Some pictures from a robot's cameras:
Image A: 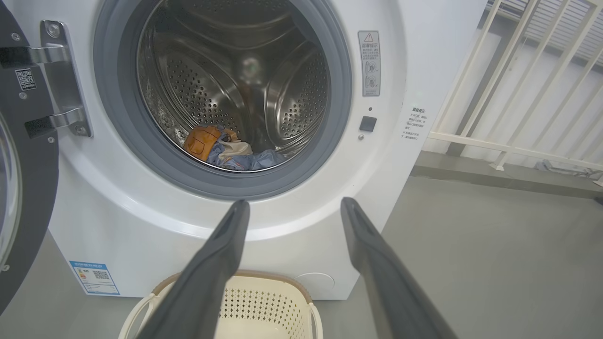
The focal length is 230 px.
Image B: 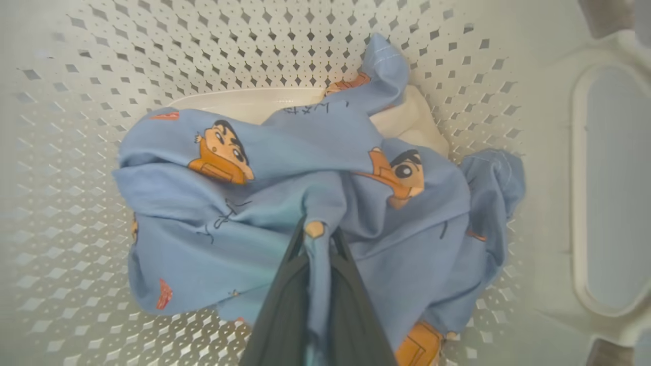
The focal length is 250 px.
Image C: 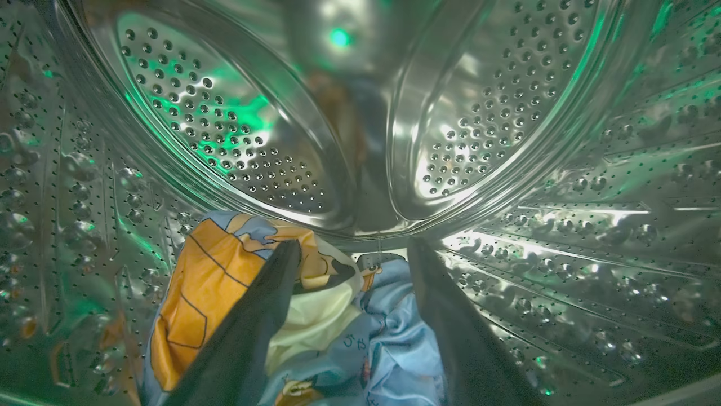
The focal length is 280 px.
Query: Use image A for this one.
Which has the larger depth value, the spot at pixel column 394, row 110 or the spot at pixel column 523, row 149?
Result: spot at pixel column 523, row 149
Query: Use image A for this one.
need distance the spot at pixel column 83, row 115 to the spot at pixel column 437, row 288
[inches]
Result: 33.4
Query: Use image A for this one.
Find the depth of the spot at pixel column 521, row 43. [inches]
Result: 42.5
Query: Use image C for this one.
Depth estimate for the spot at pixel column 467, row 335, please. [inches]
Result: 2.6
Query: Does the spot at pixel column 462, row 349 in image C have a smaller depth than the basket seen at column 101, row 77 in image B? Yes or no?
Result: Yes
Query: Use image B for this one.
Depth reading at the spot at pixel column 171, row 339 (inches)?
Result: 6.5
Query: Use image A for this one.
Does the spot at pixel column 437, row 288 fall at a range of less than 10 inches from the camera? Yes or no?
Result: No
